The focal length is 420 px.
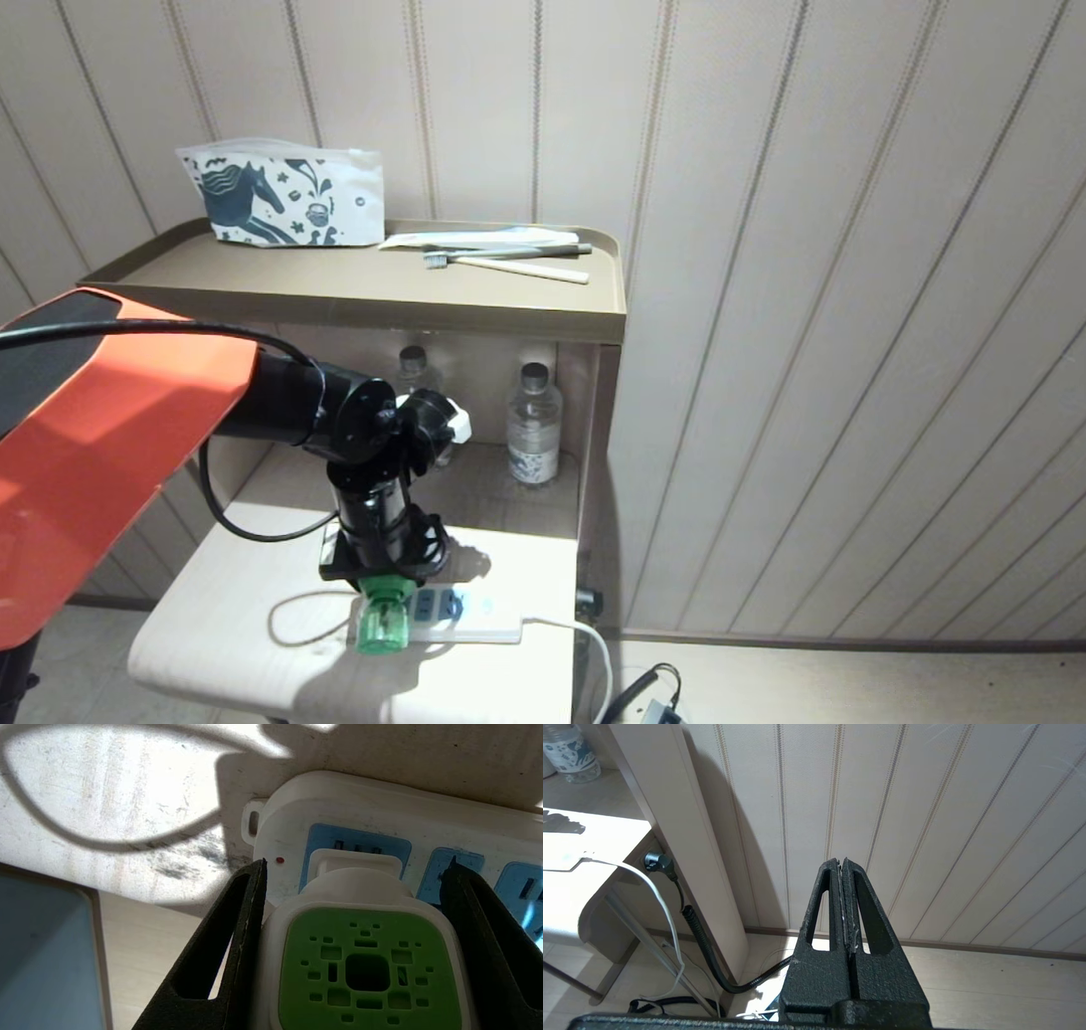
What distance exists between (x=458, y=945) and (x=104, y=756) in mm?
153

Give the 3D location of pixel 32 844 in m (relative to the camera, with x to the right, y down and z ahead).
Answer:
(-0.111, -0.015, 0.211)

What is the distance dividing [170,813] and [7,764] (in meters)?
0.067

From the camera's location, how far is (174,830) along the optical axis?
0.192 m

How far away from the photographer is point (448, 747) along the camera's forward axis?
0.471 ft

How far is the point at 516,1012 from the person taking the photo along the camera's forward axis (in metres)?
0.069

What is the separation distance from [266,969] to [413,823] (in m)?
0.082

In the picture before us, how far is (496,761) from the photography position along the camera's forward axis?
0.466 ft

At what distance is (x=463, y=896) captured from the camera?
0.101m

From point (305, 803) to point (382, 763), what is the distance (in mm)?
34

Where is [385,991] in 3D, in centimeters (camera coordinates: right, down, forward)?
(2.3, 2.2, 8.0)

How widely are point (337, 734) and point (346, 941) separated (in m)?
0.092

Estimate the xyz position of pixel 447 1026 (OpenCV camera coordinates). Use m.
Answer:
(0.033, 0.028, 0.075)

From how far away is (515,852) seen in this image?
0.137 metres

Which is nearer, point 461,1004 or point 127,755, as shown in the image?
point 461,1004

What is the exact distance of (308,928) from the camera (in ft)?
0.298

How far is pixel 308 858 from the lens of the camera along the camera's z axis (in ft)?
0.507

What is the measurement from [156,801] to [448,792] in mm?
120

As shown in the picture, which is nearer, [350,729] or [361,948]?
[361,948]

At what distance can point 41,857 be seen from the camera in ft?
0.709

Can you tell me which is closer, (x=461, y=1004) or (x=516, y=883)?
(x=461, y=1004)
